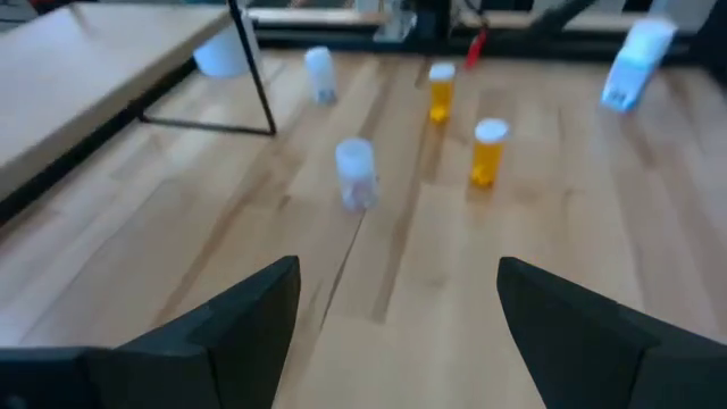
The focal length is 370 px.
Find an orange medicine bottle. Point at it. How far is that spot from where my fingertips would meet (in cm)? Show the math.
Where the fingertips would meet: pixel (400, 272), depth ≈ 11.0 cm
Orange medicine bottle: pixel (493, 128), depth ≈ 31.7 cm
Ahead = object depth - fingertip depth = 31.7 - 11.0 = 20.7 cm
Right of the fingertips ≈ 9.9 cm
Down from the fingertips ≈ -8.7 cm
Total distance = √(ahead² + right² + down²) = √(20.7² + 9.9² + (-8.7)²) = 24.5 cm
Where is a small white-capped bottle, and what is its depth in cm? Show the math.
Pixel: (357, 181)
Edges: (352, 139), (361, 209)
Size in pixels = √((361 - 352)² + (209 - 139)²) = 71 px
Actual size ≈ 6.5 cm
Distance from the camera = focal length × actual size / size in pixels = 370 × 6.5 / 71 = 33.9 cm
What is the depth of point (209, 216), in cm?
35.6
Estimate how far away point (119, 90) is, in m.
0.251
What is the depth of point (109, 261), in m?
0.326
